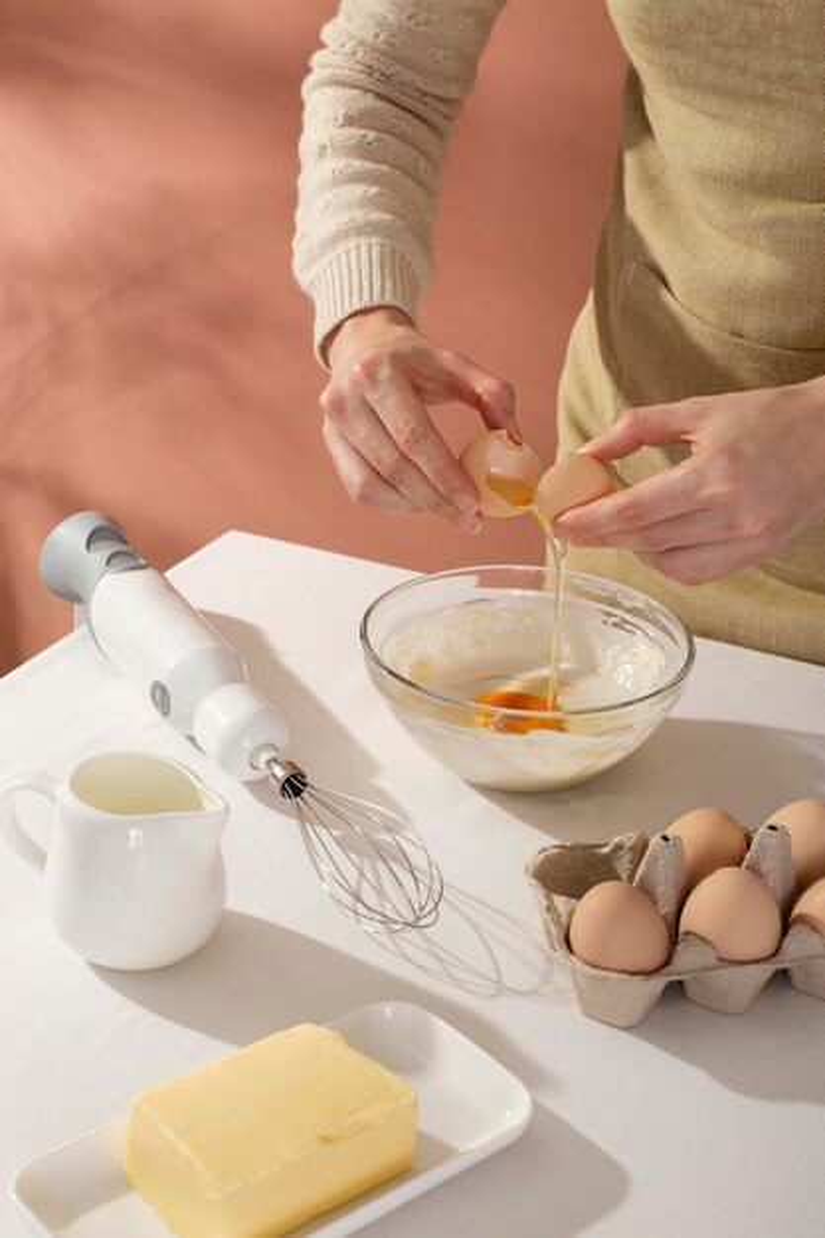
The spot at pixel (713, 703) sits 1371 millimeters from the camera.
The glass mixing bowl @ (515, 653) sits 1358 millimeters from the camera.
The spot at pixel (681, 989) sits 1121 millimeters from the camera.
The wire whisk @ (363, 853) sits 1214 millimeters from the camera.
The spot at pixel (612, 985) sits 1085 millimeters from the camera.
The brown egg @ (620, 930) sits 1083 millimeters from the camera.
